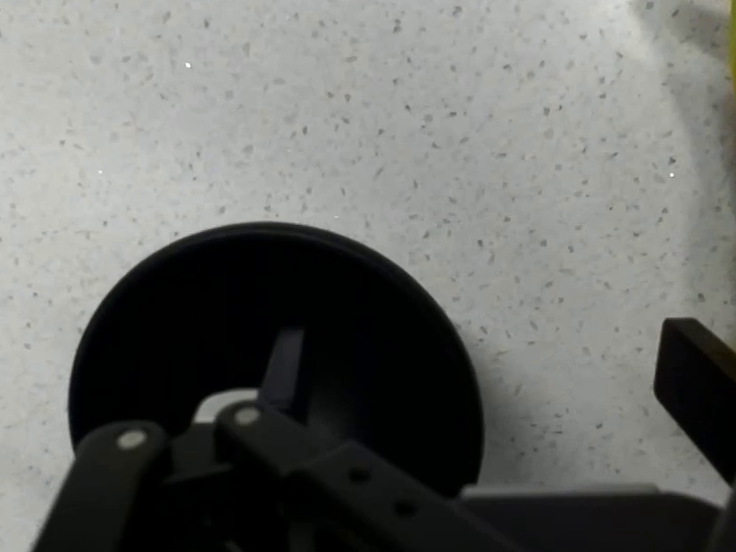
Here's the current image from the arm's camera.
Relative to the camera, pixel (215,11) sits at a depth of 24 centimetres.
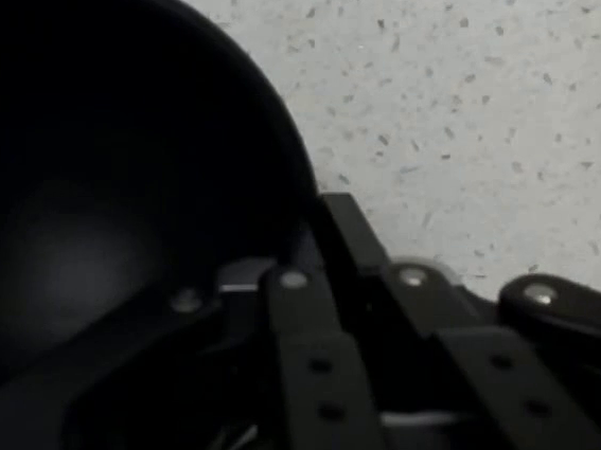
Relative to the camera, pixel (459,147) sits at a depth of 24 centimetres.
